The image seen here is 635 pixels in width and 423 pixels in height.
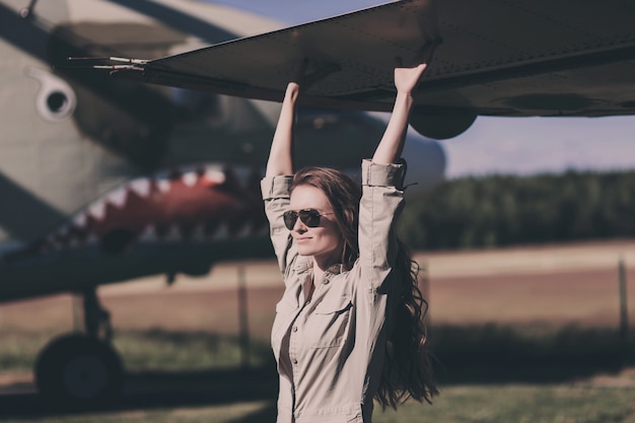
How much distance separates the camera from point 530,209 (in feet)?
131

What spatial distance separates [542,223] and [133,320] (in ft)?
73.3

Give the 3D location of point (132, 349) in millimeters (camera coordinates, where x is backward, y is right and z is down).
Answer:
(-16250, -3255, 2425)

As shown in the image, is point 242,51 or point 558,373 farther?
point 558,373

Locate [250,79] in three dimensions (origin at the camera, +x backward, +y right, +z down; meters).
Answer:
(-4.40, -0.32, -0.63)

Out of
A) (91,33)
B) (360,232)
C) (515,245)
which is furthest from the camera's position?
(515,245)

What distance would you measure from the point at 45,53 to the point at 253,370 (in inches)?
220

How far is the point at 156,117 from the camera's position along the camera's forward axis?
10.5 m

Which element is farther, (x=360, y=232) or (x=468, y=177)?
(x=468, y=177)

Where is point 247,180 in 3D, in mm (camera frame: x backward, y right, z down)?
(-10523, -803, -358)

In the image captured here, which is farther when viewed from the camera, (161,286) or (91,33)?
(161,286)

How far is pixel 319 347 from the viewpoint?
3445mm

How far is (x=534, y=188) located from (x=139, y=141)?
3198 cm

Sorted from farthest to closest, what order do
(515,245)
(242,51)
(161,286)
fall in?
(515,245)
(161,286)
(242,51)

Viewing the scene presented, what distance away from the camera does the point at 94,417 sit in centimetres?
1010

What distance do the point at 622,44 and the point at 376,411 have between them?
22.4ft

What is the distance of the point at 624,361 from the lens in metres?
12.6

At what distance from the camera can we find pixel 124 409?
10586mm

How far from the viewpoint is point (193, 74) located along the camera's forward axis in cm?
425

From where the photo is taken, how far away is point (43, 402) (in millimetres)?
10727

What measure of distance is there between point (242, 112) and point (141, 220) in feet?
5.59

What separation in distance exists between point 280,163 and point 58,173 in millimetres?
7036

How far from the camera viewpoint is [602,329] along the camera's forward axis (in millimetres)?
16594
